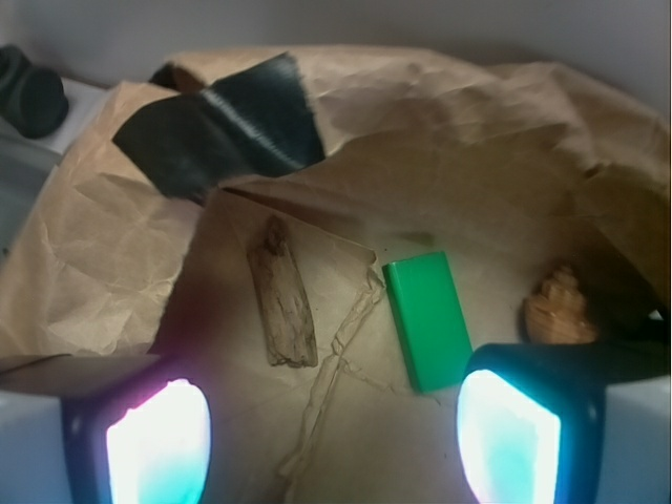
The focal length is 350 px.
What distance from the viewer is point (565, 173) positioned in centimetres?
10.9

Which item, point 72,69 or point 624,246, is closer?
point 624,246

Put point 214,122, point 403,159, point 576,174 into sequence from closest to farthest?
point 214,122
point 576,174
point 403,159

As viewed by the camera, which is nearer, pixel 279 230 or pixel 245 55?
pixel 245 55

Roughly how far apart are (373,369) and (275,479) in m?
0.067

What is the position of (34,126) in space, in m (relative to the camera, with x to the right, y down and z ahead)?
(-0.164, -0.075, 0.184)

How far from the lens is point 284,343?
151mm

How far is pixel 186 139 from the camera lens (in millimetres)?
73

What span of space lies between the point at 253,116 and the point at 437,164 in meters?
0.091

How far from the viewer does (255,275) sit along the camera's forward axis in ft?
0.546

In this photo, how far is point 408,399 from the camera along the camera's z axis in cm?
16.4

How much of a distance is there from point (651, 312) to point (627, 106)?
129 millimetres

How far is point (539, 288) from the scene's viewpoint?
171 mm

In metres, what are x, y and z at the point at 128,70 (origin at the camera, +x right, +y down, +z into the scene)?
(-0.105, -0.103, 0.182)

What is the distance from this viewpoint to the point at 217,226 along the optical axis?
17.4 cm

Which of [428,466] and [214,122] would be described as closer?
[214,122]

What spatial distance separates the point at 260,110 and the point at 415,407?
14.9cm

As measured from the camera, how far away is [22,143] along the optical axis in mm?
196

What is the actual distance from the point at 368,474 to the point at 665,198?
157 mm

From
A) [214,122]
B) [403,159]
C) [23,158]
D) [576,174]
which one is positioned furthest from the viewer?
[23,158]

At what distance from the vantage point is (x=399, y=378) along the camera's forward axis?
16.5 centimetres

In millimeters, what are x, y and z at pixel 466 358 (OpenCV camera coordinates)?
(68, 47, 157)
